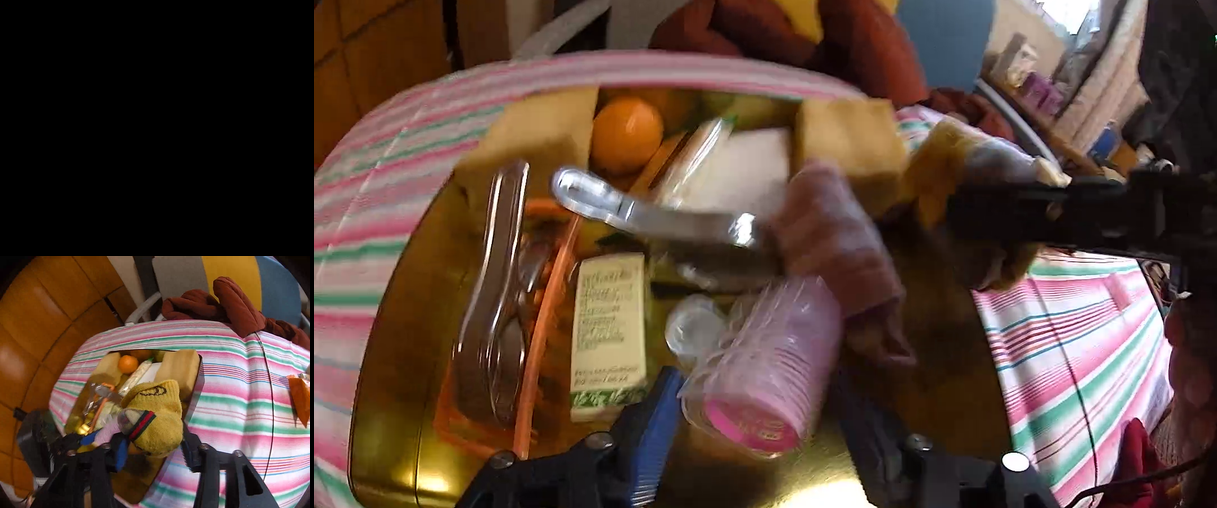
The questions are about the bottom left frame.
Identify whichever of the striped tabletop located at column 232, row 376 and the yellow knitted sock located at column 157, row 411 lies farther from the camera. Depth comparison of the striped tabletop located at column 232, row 376 and the yellow knitted sock located at column 157, row 411: the farther is the striped tabletop.
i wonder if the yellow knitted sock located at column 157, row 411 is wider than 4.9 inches no
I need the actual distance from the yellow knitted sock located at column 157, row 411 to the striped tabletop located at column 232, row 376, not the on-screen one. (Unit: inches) The Euclidean distance from the yellow knitted sock located at column 157, row 411 to the striped tabletop located at column 232, row 376 measures 7.8 inches.
